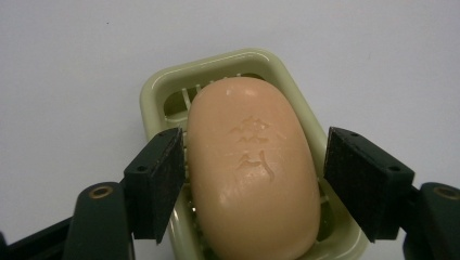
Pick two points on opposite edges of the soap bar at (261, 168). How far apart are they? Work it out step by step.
Physical size ≈ 4.2 cm
Opposite edges: (190, 177), (311, 162)
Size in the image = √((311 - 190)² + (177 - 162)²) = 122 px
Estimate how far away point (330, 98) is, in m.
0.167
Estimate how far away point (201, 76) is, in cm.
13.7
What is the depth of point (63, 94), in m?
0.162
